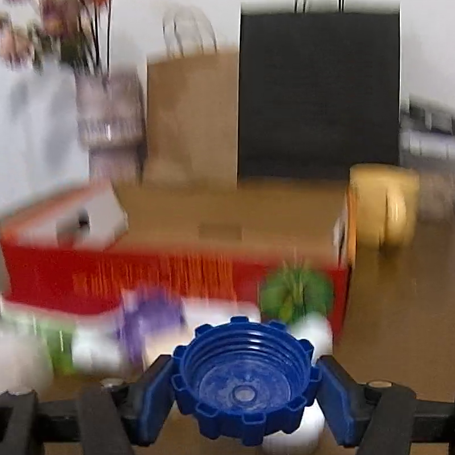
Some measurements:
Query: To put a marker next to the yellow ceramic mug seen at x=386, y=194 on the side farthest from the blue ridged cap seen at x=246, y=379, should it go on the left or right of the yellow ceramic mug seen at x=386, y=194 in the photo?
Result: right
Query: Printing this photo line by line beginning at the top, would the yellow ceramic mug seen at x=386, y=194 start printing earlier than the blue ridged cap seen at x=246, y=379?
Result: yes
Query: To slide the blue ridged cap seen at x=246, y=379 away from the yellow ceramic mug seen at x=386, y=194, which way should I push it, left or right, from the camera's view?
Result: left
